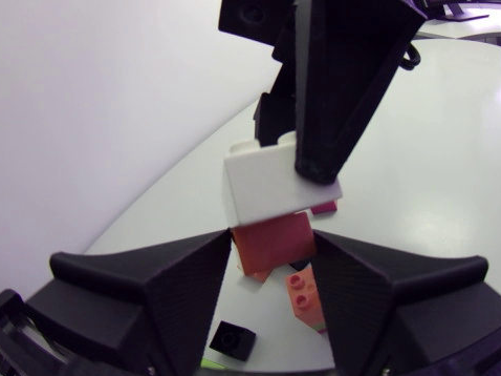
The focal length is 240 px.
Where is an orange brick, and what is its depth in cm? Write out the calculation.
Pixel: (275, 241)
Edge pixels: (239, 252), (311, 234)
Apparent size = sqrt((311 - 239)^2 + (252 - 234)^2) = 74 px
Actual size: about 3.0 cm
Distance = focal length * actual size / apparent size = 240 * 3.0 / 74 = 9.7 cm
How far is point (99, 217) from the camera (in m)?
0.550
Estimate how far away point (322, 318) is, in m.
0.141
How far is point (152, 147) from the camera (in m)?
0.633
